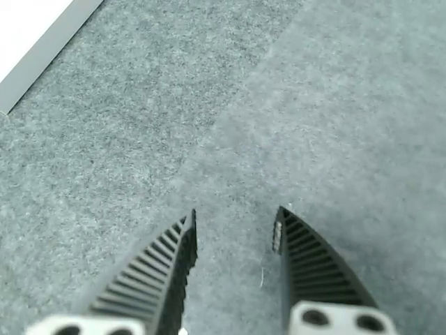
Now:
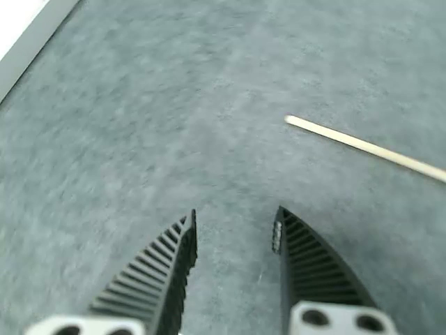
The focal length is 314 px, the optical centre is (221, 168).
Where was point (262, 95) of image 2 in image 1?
[294, 94]
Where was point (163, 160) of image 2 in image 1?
[191, 153]
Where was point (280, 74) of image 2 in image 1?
[314, 74]
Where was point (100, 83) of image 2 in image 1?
[131, 72]
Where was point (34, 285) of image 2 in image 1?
[56, 267]
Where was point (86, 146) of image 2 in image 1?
[115, 134]
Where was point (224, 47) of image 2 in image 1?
[258, 43]
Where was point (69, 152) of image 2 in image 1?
[98, 138]
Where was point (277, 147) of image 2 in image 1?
[307, 148]
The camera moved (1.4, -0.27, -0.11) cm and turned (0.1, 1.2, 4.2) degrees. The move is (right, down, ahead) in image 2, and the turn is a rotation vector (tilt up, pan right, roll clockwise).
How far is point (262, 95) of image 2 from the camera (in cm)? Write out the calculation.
In image 1: (294, 94)
Lens distortion: small
With the camera's turn undone = (294, 94) rotated by (-0.1, -1.2, -4.2) degrees = (282, 90)
Disparity in x = 282 - 262 = 20 px
Pixels from centre = 282 - 221 = 61 px
Depth = (focal length * move right - pixels from centre * move ahead) / disparity = (314 * 1.4 - 61 * (-0.11)) / 20 = (439.6 - (-6.71)) / 20 = 446.31 / 20 = 22.3 cm
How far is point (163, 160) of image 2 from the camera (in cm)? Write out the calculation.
In image 1: (191, 153)
Lens distortion: small
With the camera's turn undone = (191, 153) rotated by (-0.1, -1.2, -4.2) degrees = (183, 156)
Disparity in x = 183 - 163 = 20 px
Pixels from centre = 183 - 221 = -38 px
Depth = (focal length * move right - pixels from centre * move ahead) / disparity = (314 * 1.4 - (-38) * (-0.11)) / 20 = (439.6 - 4.18) / 20 = 435.42 / 20 = 21.8 cm
